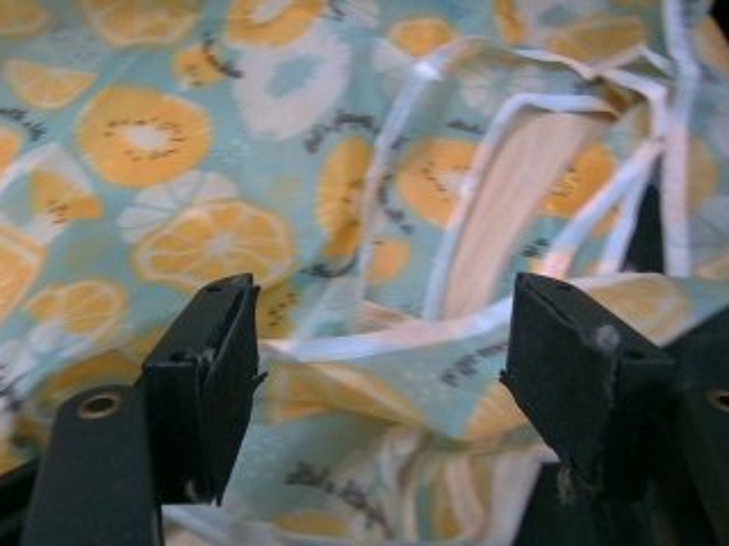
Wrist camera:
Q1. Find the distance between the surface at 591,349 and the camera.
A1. 0.074 meters.

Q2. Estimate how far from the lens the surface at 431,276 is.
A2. 0.181 meters.

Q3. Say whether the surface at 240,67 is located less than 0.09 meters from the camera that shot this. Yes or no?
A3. No.

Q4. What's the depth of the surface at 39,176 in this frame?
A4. 0.174 meters.

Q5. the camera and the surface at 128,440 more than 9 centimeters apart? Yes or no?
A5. No.

